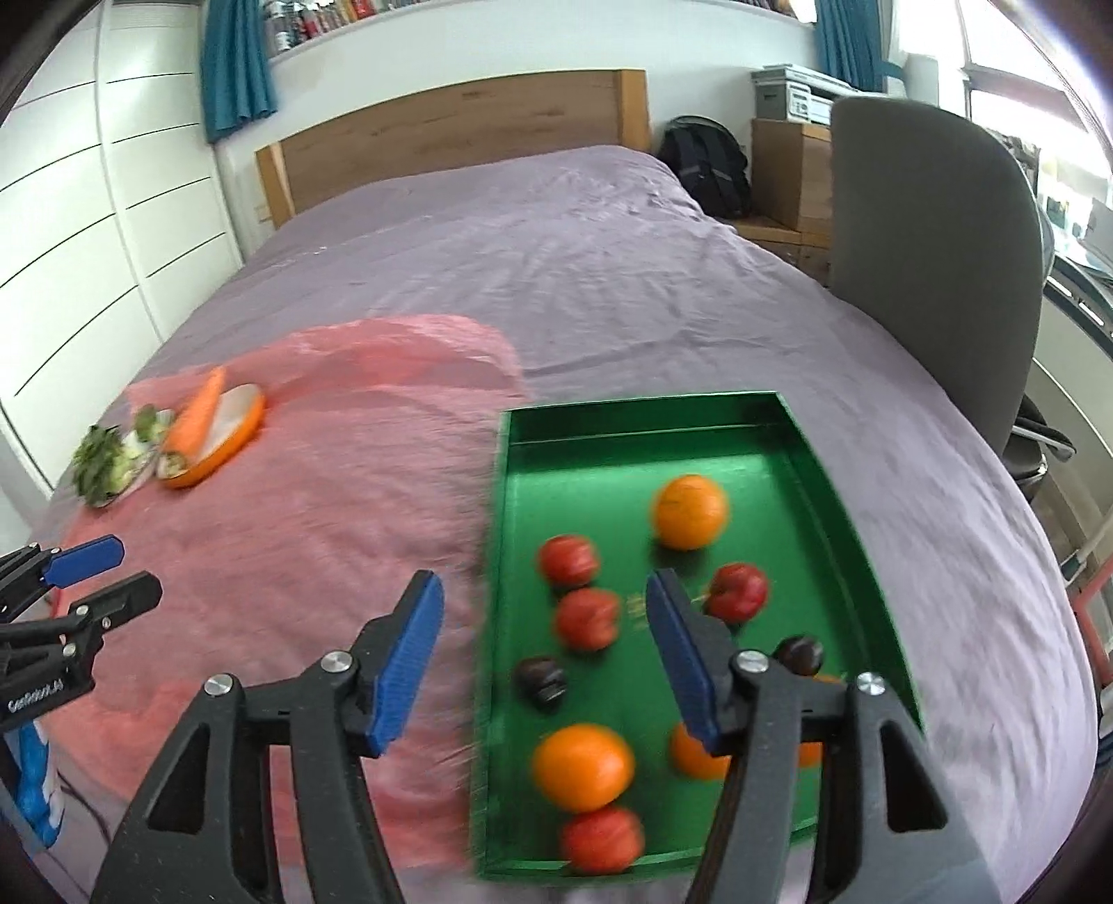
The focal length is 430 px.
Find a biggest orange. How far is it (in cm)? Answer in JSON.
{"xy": [688, 511], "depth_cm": 23.0}
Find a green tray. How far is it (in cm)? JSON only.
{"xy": [827, 487], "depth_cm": 23.3}
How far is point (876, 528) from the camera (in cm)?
22.5
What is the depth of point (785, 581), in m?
0.221
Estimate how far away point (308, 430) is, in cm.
36.3
